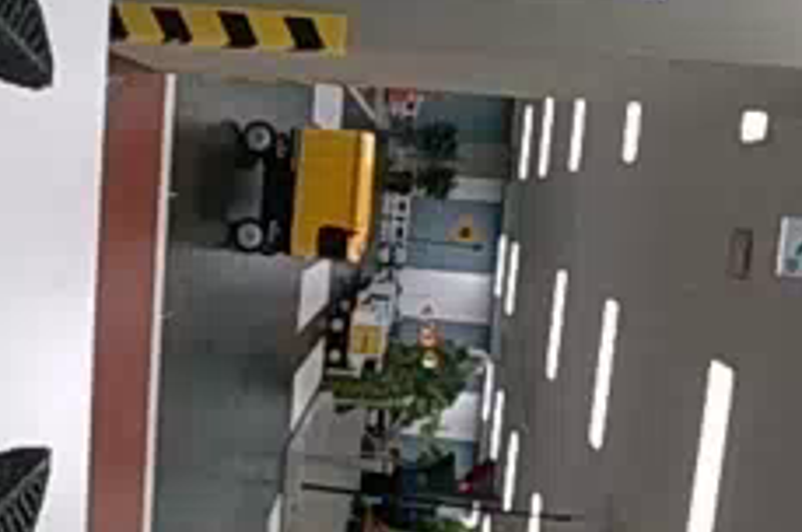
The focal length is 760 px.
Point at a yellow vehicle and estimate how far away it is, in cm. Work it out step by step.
Position in the image: (313, 225)
Endpoints: (299, 253), (309, 127)
Size in pixels = √((309 − 299)² + (253 − 127)²) = 126 px
Physical size ≈ 69.1 cm
Distance = focal length × physical size / size in pixels = 760 × 69.1 / 126 = 416.8 cm
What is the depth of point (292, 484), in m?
6.878
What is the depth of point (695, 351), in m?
4.504
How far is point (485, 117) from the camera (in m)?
10.630
